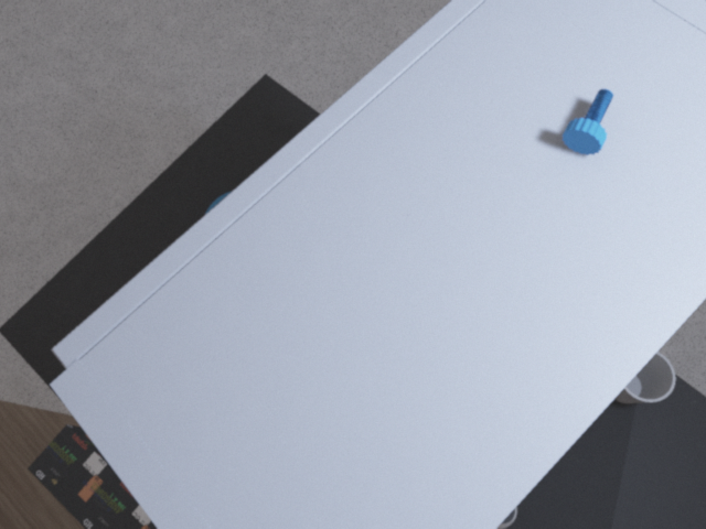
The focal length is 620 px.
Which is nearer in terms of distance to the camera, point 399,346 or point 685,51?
point 399,346

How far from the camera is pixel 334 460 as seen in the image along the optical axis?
26.8cm

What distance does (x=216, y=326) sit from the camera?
0.294m

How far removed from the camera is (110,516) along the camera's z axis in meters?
0.590

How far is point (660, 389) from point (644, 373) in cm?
4.4

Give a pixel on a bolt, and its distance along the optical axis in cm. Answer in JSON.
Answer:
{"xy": [589, 129], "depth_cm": 28.8}

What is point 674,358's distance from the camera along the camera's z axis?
1703mm

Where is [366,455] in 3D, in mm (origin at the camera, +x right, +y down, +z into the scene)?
(6, 82, 268)

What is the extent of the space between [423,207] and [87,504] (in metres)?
0.485

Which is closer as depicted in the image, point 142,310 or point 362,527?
point 362,527

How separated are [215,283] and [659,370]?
68.2 centimetres

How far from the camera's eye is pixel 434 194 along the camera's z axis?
1.005 ft

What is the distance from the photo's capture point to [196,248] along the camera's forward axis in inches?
12.19

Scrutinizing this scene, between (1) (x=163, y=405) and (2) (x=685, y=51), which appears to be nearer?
(1) (x=163, y=405)

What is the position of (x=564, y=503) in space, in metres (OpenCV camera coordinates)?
(0.275, 0.311, 0.807)

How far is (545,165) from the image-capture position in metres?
0.305

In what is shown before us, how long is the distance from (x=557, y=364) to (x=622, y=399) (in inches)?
24.30

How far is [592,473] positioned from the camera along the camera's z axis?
2.677 feet
